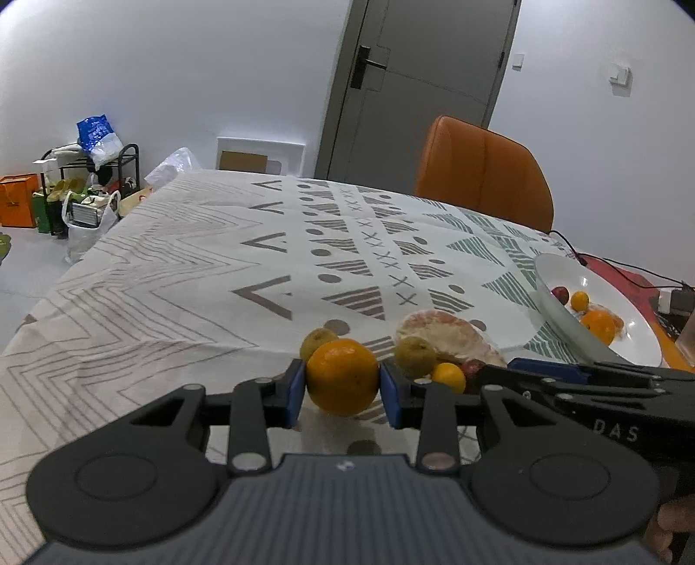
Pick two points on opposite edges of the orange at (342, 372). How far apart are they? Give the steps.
Actual span ≈ 3.5 cm
Edges: (342, 338), (342, 416)
Span in pixels = 416 − 338 = 78 px
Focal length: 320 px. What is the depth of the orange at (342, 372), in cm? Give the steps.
Distance = focal length × actual span / span in pixels = 320 × 3.5 / 78 = 14.4 cm
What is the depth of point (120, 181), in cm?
129.1
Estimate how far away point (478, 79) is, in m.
1.37
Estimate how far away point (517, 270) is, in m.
0.37
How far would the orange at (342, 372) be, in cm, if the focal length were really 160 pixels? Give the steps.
Distance = focal length × actual span / span in pixels = 160 × 3.5 / 78 = 7.2 cm
